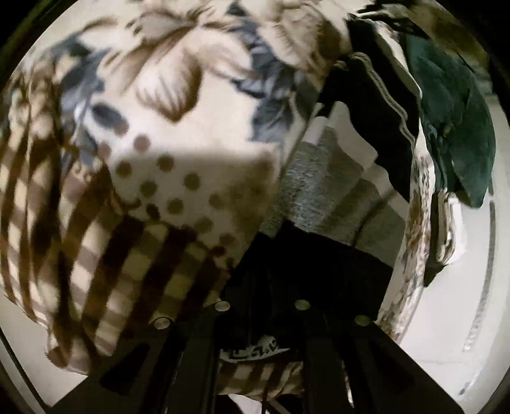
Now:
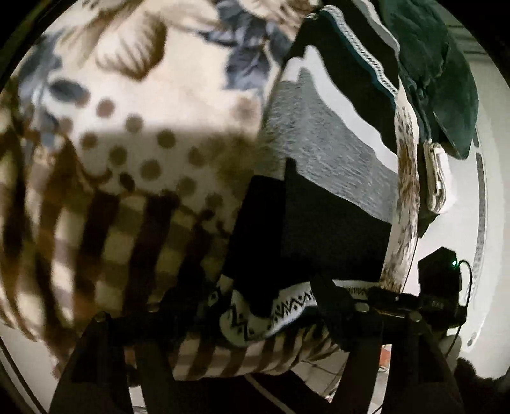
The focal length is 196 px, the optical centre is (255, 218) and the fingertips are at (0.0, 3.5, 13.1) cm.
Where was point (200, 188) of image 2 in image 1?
[215, 228]
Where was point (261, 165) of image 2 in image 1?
[273, 214]
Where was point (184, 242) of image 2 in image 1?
[194, 271]
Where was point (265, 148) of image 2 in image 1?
[279, 200]
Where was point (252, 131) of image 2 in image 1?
[269, 183]
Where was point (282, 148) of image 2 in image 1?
[294, 202]
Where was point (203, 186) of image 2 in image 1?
[218, 226]
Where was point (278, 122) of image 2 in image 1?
[294, 177]
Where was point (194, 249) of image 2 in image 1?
[202, 279]
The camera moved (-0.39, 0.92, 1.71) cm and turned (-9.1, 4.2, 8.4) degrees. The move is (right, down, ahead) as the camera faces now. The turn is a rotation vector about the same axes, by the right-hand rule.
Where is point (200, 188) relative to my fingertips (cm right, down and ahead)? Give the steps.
Same point in image 1: (215, 228)
Lens distortion: too large to triangulate
Estimated depth ≈ 11.7 cm
Right of the camera = (x - centre x) × depth / focal length = (200 - 255) × 11.7 / 196 = -3.3 cm
Down from the camera = (y - centre y) × depth / focal length = (188 - 218) × 11.7 / 196 = -1.8 cm
Offset = (right, down, depth) - fingertips = (-3.3, -1.8, 11.7) - (0.0, 3.5, 13.1) = (-3.3, -5.3, -1.4) cm
Between the fingers? no
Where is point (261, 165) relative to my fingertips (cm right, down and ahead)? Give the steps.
Same point in image 1: (273, 214)
Lens distortion: too large to triangulate
Estimated depth ≈ 13.7 cm
Right of the camera = (x - centre x) × depth / focal length = (261 - 255) × 13.7 / 196 = 0.4 cm
Down from the camera = (y - centre y) × depth / focal length = (165 - 218) × 13.7 / 196 = -3.7 cm
Offset = (right, down, depth) - fingertips = (0.4, -3.7, 13.7) - (0.0, 3.5, 13.1) = (0.4, -7.2, 0.6) cm
Between the fingers? no
